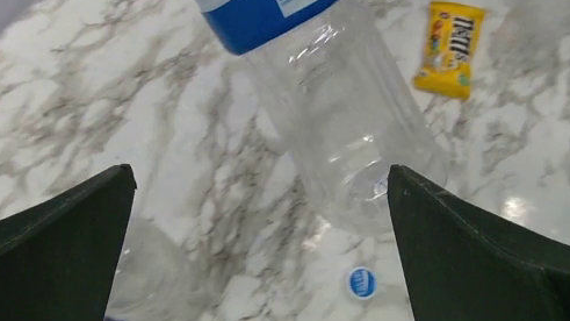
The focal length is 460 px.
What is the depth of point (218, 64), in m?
0.544
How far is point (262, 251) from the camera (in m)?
0.440
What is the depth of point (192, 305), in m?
0.420
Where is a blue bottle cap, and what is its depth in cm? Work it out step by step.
Position in the image: (361, 279)
Edge pixels: (362, 266), (362, 299)
Apparent size = 299 − 266 = 33 px
True size ≈ 2.8 cm
Depth = focal length × true size / apparent size = 460 × 2.8 / 33 = 39.0 cm
